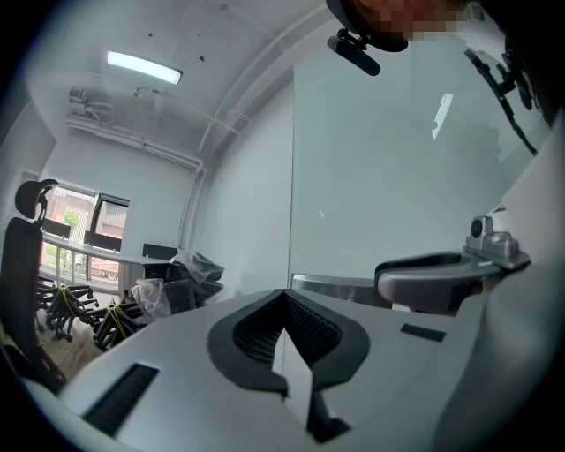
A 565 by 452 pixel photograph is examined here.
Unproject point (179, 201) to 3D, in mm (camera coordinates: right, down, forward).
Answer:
(-2170, -479, 2360)

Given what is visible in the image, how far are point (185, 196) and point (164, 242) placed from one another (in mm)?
1051

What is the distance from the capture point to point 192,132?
7.784 ft

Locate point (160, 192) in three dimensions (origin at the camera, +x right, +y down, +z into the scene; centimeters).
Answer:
(-247.8, -63.9, 208.1)

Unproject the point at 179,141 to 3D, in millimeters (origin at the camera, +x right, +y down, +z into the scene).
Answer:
(-2275, -1823, 2203)

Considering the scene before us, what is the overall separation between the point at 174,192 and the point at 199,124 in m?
1.590

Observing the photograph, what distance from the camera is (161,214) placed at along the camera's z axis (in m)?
2.080

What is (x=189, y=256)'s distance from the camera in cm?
92.8

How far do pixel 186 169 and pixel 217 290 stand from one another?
2.772 m

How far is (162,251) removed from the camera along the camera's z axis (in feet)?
6.317

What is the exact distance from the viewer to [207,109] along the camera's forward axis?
1917 millimetres

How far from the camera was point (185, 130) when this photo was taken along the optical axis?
225.2cm

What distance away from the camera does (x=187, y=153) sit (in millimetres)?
2347

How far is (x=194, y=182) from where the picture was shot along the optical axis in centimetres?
258.1

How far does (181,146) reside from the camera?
88.40 inches

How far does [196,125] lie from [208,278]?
323.3cm

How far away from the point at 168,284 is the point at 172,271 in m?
0.125

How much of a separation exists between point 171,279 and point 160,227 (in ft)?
6.152
